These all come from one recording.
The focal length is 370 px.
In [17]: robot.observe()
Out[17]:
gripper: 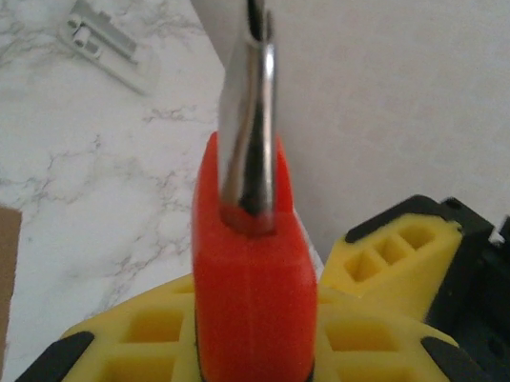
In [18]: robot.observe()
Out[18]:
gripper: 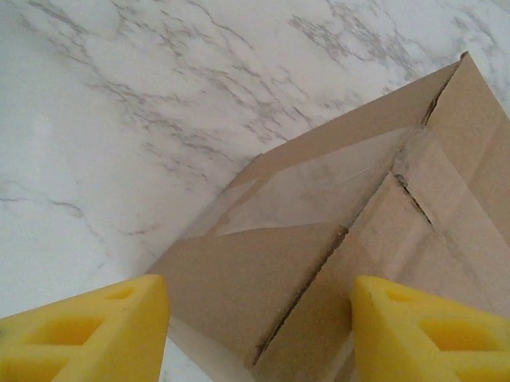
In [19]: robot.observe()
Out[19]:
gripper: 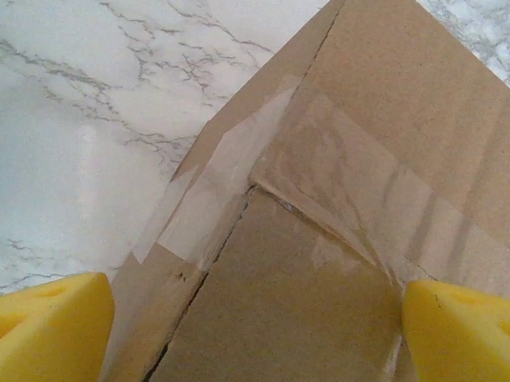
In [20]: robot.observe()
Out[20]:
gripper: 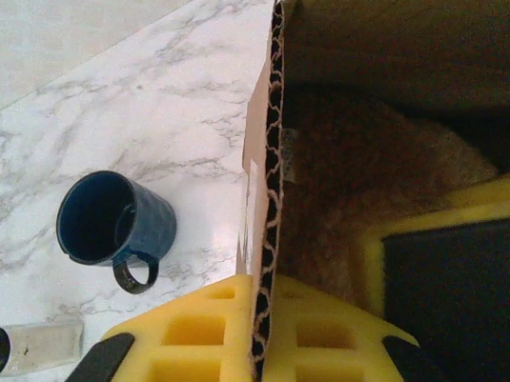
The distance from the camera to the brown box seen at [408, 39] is 103 mm.
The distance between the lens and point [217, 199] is 408 mm.
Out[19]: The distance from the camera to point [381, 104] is 87 mm.
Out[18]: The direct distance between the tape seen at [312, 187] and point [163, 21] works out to 187 mm.
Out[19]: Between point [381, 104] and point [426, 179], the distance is 21 mm.
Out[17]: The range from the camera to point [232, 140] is 55 mm.
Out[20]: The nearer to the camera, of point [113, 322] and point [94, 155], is point [113, 322].
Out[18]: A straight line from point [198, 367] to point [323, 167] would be 166 mm long.
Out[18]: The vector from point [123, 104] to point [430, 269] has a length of 201 mm.
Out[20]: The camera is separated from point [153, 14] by 497 mm.
